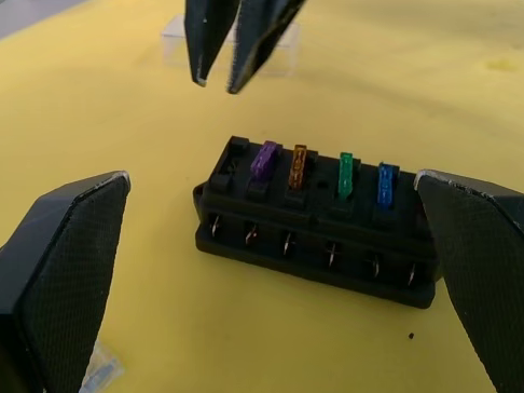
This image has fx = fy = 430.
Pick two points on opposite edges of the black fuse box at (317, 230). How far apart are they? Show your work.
Actual span ≈ 5.0 cm
Edge pixels: (305, 278), (336, 159)
Span in the image = √((336 - 305)² + (278 - 159)²) = 123 px
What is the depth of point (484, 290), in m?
0.07
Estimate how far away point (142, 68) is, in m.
0.30
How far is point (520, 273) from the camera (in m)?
0.07
